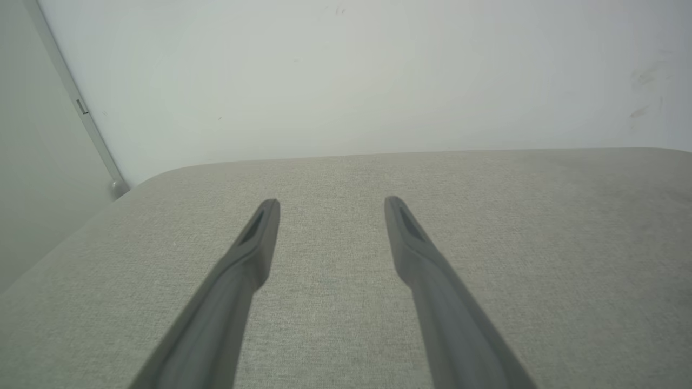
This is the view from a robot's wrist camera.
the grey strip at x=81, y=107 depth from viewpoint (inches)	25.3
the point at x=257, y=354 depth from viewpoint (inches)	7.7
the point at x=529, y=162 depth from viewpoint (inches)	16.9
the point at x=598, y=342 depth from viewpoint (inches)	7.4
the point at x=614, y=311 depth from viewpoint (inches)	8.0
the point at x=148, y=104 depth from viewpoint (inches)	25.8
